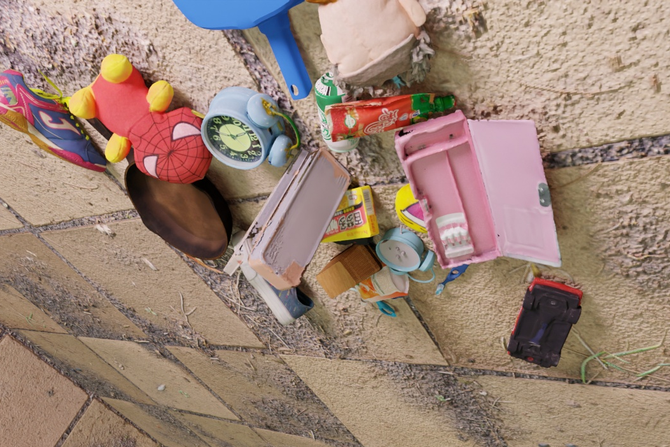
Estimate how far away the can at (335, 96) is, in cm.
74.9
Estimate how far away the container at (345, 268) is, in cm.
99.8
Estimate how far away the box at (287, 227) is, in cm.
82.0
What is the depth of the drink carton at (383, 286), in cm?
102.8
